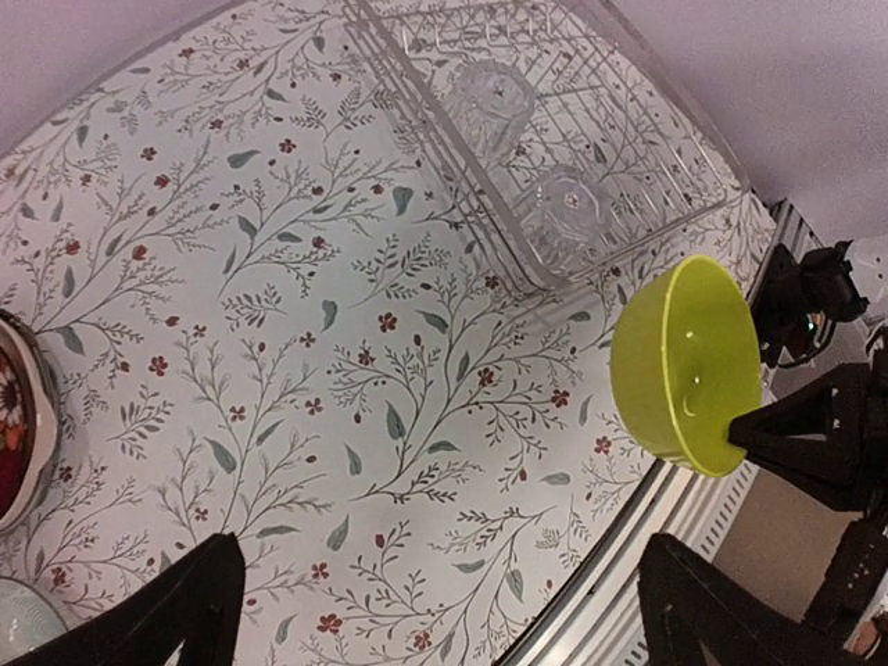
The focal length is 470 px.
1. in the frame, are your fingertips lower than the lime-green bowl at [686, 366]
Yes
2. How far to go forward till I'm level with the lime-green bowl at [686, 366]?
16.3 centimetres
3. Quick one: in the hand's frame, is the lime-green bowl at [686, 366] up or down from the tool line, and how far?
4.8 centimetres down
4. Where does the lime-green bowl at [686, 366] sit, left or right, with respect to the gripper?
Right
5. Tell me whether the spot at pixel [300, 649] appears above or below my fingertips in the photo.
Below
